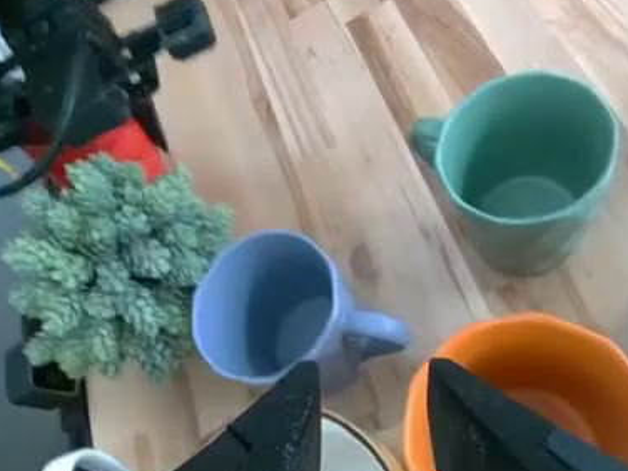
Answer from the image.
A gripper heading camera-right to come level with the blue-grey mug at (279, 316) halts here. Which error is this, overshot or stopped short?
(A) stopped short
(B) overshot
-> B
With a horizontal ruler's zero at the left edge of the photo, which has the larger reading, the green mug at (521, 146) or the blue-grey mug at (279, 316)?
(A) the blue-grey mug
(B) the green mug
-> B
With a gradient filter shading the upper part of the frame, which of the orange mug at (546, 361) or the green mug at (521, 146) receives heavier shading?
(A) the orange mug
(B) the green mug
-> B
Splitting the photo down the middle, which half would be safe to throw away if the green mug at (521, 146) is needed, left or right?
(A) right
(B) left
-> B
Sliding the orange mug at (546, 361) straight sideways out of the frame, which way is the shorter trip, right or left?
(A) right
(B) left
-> A
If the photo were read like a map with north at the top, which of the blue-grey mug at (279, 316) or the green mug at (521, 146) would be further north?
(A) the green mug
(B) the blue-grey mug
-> A
